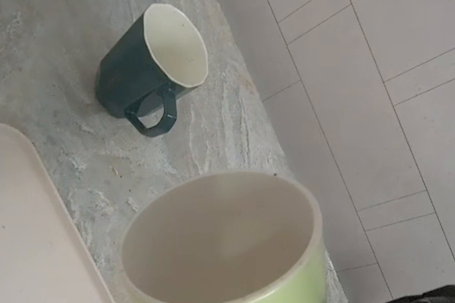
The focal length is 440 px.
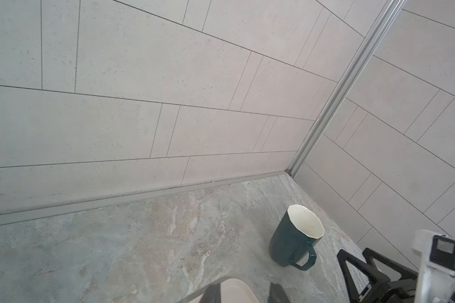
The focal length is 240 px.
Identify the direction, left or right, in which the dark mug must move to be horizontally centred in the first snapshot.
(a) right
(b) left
a
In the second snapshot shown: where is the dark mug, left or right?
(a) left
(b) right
b
